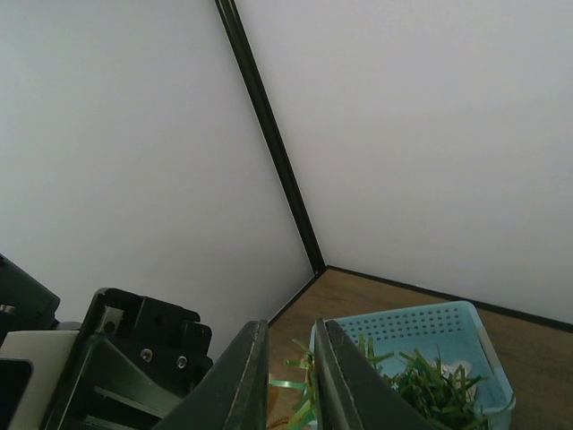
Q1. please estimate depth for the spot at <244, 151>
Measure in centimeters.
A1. 84.3 centimeters

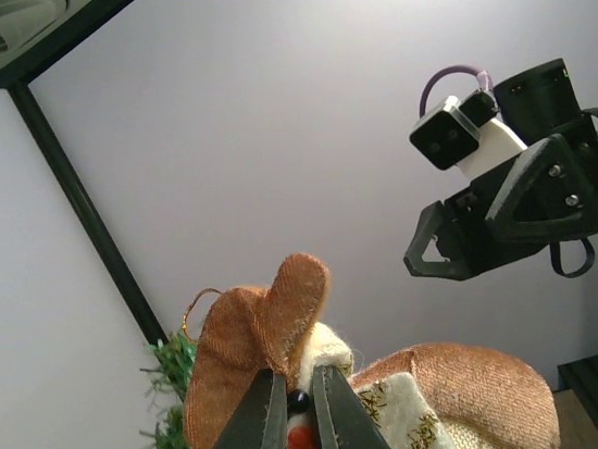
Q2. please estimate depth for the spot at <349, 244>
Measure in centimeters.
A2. 80.2 centimeters

